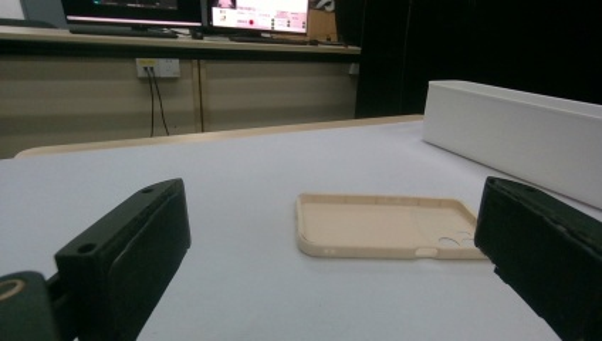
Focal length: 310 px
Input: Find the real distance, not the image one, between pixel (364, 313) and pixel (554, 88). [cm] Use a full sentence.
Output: Pixel (554, 88) lies at a distance from pixel (364, 313) of about 107.0 cm.
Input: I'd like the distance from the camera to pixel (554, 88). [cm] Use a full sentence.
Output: The camera depth at pixel (554, 88) is 91.4 cm.
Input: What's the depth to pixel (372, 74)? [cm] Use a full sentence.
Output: The camera depth at pixel (372, 74) is 147.4 cm.
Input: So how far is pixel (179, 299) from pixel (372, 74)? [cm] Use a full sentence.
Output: The actual distance between pixel (179, 299) and pixel (372, 74) is close to 145.2 cm.
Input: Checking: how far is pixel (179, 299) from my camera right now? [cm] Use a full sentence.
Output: Pixel (179, 299) lies at roughly 19.3 cm from the camera.
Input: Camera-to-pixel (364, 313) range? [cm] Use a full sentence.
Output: Relative to the camera, pixel (364, 313) sits at a depth of 19.4 cm.
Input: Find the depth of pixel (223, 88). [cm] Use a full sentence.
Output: Pixel (223, 88) sits 152.1 cm from the camera.
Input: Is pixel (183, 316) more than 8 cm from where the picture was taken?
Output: yes
